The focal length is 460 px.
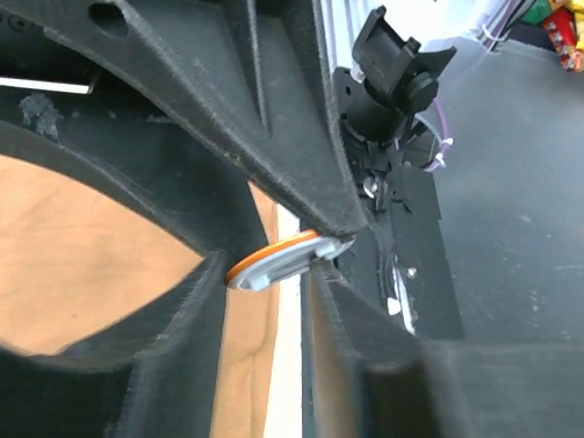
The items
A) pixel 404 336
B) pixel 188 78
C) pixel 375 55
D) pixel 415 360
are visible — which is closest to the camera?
pixel 415 360

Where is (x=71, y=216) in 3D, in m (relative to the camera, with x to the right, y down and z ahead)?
(-0.180, -0.002, 0.368)

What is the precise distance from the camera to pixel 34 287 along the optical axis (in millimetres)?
331

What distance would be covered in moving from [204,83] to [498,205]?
19.74 inches

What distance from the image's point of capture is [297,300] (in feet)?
1.306

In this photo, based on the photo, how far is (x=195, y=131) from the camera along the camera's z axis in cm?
11.5

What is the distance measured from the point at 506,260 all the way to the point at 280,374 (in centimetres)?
28.8

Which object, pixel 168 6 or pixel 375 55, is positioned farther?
pixel 375 55

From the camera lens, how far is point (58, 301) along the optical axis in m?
0.331

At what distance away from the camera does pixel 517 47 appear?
763 mm

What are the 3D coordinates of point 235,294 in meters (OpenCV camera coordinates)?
(-0.047, 0.062, 0.377)

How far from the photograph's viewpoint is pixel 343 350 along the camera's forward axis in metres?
0.073

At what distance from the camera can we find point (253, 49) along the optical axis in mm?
121

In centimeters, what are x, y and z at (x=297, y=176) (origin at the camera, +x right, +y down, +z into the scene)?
(0.1, -1.1, 11.9)

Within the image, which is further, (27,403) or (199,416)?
(199,416)

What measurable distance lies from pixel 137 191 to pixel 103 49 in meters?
0.048

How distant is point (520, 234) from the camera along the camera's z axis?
1.718ft

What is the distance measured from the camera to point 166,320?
0.297ft

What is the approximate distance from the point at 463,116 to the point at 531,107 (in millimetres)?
146

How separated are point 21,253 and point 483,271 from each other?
42.9 centimetres

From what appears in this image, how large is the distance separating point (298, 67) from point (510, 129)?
58.3 cm

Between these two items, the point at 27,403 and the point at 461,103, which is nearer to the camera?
the point at 27,403

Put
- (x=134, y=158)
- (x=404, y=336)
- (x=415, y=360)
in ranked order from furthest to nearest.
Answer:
(x=134, y=158) → (x=404, y=336) → (x=415, y=360)
